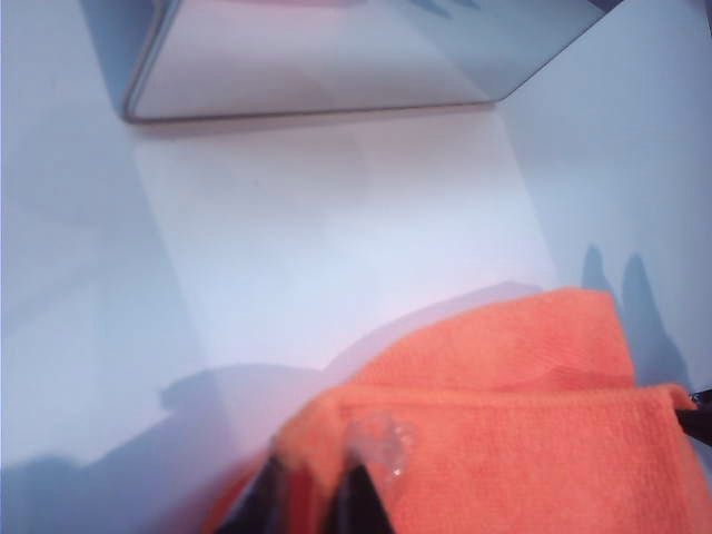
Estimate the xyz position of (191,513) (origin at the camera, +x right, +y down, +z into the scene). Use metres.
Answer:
(-0.040, 0.057, 0.118)

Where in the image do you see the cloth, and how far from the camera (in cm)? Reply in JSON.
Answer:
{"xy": [524, 412], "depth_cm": 16.8}

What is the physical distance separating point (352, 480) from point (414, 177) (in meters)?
0.136

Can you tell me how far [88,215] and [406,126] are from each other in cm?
12.6

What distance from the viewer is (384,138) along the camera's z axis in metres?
0.189

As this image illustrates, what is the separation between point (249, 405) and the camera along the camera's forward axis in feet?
0.435

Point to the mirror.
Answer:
(323,66)

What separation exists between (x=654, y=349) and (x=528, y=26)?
310mm

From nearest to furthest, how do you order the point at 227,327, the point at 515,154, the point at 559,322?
the point at 227,327
the point at 559,322
the point at 515,154

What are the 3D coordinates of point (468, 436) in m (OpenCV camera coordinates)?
(0.032, 0.053, 0.159)

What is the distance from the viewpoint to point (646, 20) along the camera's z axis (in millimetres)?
550

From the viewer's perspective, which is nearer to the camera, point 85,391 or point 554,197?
point 85,391

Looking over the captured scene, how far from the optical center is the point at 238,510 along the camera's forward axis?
0.261ft

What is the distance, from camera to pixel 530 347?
0.197 metres

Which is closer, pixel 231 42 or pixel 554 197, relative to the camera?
pixel 231 42

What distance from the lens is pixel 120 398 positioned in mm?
110

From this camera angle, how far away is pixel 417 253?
194 millimetres

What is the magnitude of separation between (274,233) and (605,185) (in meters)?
0.303

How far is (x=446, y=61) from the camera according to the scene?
0.174m
